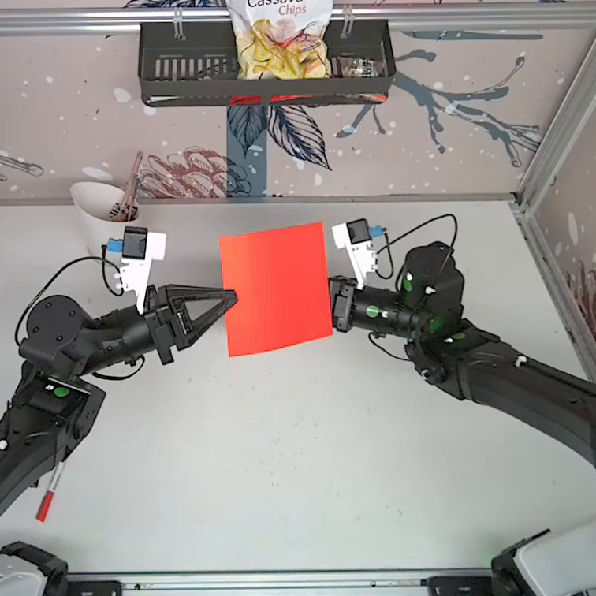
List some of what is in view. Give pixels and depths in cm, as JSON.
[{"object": "wooden utensil in cup", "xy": [121, 211], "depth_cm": 110.9}]
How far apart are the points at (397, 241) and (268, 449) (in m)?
0.391
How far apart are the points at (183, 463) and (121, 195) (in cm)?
50.5
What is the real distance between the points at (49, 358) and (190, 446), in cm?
41.6
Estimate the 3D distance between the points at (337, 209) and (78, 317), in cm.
77.2
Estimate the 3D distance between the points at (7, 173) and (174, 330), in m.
0.759
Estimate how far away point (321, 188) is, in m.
1.259
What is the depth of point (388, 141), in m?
1.198
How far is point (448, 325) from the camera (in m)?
0.690
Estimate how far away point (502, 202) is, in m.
1.251
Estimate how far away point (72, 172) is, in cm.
123.3
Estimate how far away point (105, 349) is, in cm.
62.9
